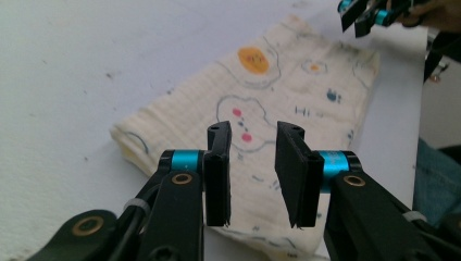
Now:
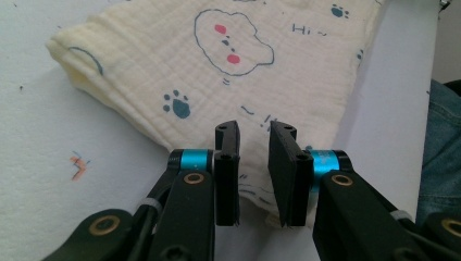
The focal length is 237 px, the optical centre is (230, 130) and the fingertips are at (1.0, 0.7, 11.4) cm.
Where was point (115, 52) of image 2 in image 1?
[157, 136]
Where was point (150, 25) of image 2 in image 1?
[183, 113]
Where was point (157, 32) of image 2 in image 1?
[188, 118]
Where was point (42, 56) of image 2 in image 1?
[102, 133]
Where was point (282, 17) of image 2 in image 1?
[286, 101]
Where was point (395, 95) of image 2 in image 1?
[383, 169]
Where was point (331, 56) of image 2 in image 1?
[326, 134]
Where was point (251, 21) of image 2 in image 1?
[262, 105]
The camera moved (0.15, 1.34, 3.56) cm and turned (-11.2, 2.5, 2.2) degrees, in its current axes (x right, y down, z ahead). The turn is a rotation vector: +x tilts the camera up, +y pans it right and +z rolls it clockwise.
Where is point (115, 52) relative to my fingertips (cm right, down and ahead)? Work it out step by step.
In image 1: (157, 136)
Lens distortion: small
Corrected for the turn = (157, 136) rotated by (11.2, -2.5, -2.2) degrees = (144, 92)
Parallax in y = 92 - 52 = 40 px
Pixels from centre = 92 - 130 = -38 px
Depth = (focal length · move down - pixels from centre · move ahead) / parallax = (237 · 1.34 - (-38) · 3.56) / 40 = (317.58 - (-135.28)) / 40 = 452.86 / 40 = 11.3 cm
Right of the camera = (x - centre x) · depth / focal length = (115 - 230) · 11.3 / 237 = -5.5 cm
Down from the camera = (y - centre y) · depth / focal length = (52 - 130) · 11.3 / 237 = -3.7 cm
Offset = (right, down, depth) - fingertips = (-5.5, -3.7, 11.3) - (1.0, 0.7, 11.4) = (-6.5, -4.4, -0.1) cm
Would the fingertips close on that exact spot? no
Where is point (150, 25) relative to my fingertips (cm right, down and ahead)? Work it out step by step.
In image 1: (183, 113)
Lens distortion: small
Corrected for the turn = (183, 113) rotated by (11.2, -2.5, -2.2) degrees = (169, 67)
Parallax in y = 67 - 25 = 42 px
Pixels from centre = 67 - 130 = -63 px
Depth = (focal length · move down - pixels from centre · move ahead) / parallax = (237 · 1.34 - (-63) · 3.56) / 42 = (317.58 - (-224.28)) / 42 = 541.86 / 42 = 12.9 cm
Right of the camera = (x - centre x) · depth / focal length = (150 - 230) · 12.9 / 237 = -4.4 cm
Down from the camera = (y - centre y) · depth / focal length = (25 - 130) · 12.9 / 237 = -5.7 cm
Offset = (right, down, depth) - fingertips = (-4.4, -5.7, 12.9) - (1.0, 0.7, 11.4) = (-5.4, -6.4, 1.5) cm
Would the fingertips close on that exact spot? no
